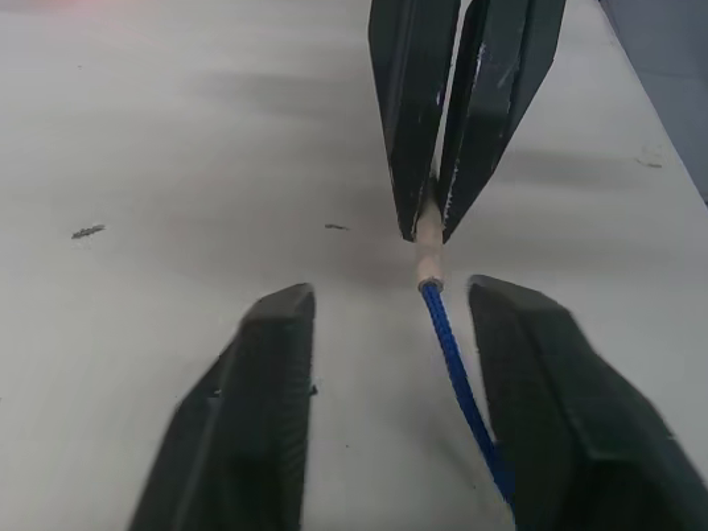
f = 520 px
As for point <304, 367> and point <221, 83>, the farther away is point <221, 83>.
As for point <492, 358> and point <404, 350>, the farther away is point <404, 350>.
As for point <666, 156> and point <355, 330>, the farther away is point <666, 156>.
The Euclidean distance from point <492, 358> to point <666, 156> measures 0.110 meters.
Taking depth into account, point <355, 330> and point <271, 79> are 0.095 meters apart.
